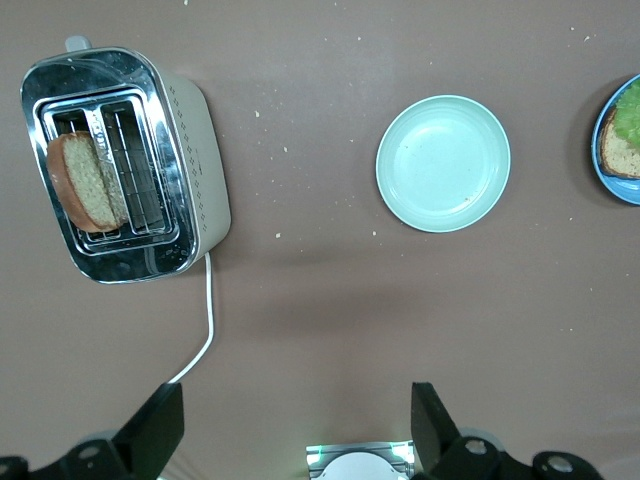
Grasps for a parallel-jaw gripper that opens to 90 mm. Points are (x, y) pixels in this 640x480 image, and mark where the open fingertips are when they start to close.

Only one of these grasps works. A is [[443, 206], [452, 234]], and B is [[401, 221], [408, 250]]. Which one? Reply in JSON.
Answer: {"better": "A", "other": "finger_hits_object"}

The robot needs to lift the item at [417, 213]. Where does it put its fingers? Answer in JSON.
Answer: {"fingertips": [[474, 169], [512, 170]]}

